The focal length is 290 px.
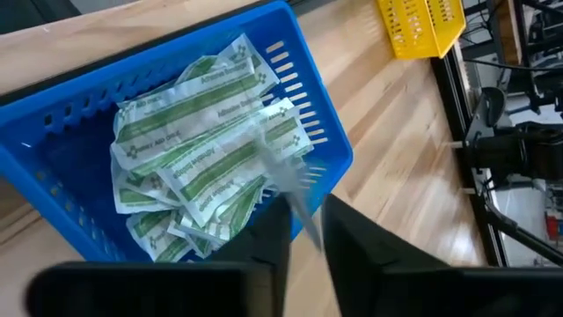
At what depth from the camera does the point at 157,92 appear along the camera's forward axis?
14.1 centimetres

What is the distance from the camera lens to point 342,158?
7.79 inches

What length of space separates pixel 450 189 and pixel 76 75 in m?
0.556

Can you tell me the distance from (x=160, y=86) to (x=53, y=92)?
0.188 feet

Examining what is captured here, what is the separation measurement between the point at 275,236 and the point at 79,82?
8.3 centimetres

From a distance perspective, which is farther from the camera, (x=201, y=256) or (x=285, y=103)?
(x=285, y=103)

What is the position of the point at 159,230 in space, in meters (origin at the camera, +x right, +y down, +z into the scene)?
(-0.059, 0.033, 0.136)

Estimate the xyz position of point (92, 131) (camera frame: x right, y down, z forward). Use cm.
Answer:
(-9.4, -1.4, 14.0)

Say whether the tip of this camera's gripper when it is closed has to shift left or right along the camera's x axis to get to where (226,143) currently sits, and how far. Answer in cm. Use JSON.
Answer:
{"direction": "left", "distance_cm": 4.0}

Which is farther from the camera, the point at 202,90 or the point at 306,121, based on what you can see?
the point at 306,121

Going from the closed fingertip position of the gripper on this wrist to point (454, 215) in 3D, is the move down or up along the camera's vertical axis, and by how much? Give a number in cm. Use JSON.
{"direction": "down", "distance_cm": 7.9}

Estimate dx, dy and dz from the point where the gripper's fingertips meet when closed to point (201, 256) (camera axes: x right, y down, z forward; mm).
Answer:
(-50, 28, 31)

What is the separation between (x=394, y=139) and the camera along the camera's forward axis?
14.64 inches

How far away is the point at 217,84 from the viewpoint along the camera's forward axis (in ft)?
0.512

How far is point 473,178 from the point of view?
21.32 inches

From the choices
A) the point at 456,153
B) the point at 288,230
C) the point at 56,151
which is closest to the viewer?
the point at 288,230

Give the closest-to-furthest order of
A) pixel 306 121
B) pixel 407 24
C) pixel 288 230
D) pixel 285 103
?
pixel 288 230 < pixel 285 103 < pixel 306 121 < pixel 407 24

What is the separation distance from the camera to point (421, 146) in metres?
0.432

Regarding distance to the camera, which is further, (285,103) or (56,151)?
(285,103)

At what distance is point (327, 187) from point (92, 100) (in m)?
0.131

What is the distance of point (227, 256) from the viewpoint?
0.198ft

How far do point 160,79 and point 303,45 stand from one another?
86mm

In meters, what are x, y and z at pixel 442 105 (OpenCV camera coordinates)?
(0.288, -0.100, 0.510)

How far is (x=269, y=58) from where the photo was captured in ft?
0.614

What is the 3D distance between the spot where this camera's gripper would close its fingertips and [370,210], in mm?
232

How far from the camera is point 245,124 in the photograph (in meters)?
0.159

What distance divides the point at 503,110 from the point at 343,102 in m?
0.540
